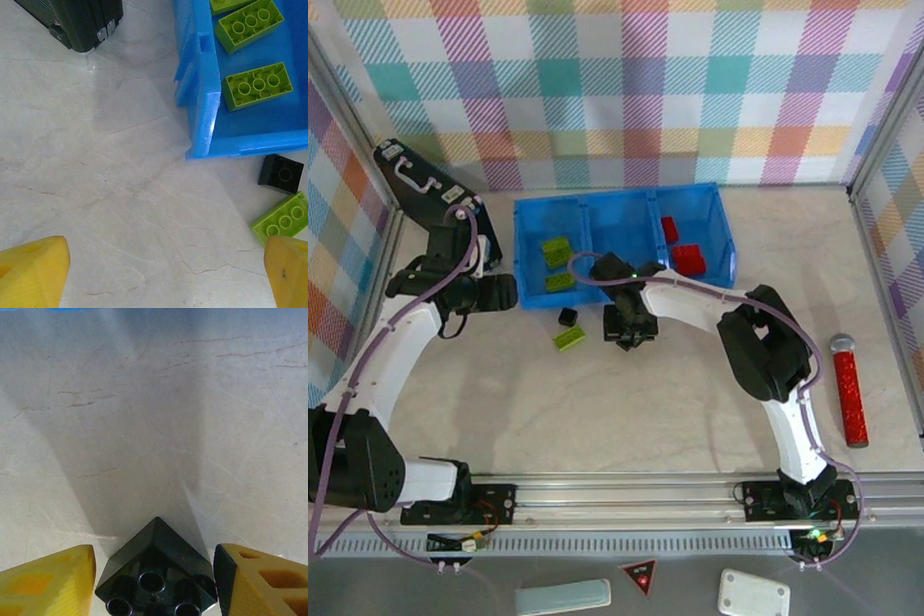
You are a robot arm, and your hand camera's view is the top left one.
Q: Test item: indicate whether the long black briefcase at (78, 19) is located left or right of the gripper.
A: left
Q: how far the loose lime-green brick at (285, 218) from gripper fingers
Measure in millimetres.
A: about 204 mm
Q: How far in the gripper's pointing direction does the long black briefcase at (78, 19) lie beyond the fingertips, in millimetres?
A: about 156 mm
